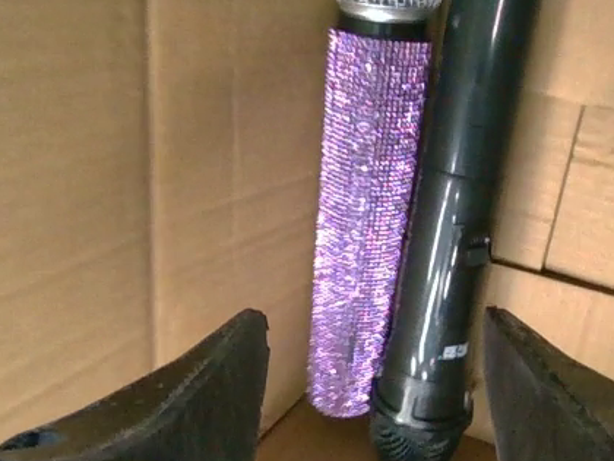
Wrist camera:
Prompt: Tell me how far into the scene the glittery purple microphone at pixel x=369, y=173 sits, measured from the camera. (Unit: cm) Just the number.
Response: 26.0

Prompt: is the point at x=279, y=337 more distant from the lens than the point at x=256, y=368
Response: Yes.

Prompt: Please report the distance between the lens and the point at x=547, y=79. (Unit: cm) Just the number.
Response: 24.6

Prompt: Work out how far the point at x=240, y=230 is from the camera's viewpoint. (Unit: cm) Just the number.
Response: 24.8

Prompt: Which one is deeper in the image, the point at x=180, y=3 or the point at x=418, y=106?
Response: point at x=418, y=106

